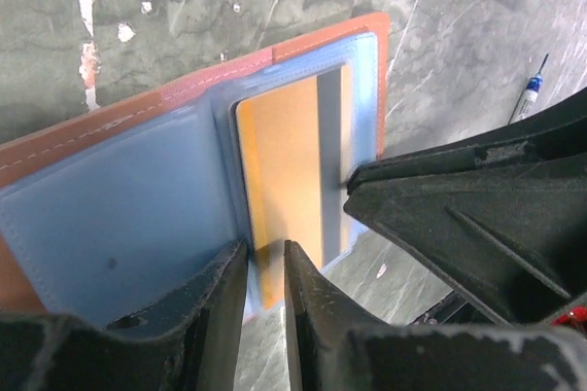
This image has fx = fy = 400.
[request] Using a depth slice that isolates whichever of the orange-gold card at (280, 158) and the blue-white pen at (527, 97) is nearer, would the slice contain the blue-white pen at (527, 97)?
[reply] no
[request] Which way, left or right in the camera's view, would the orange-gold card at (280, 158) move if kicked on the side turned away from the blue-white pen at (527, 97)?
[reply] right
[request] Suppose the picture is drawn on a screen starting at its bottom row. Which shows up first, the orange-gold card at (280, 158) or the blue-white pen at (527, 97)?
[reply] the orange-gold card
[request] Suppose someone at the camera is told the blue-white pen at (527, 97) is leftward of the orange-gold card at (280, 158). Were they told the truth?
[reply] no
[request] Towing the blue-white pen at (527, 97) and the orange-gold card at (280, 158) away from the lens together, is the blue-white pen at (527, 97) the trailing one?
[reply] no
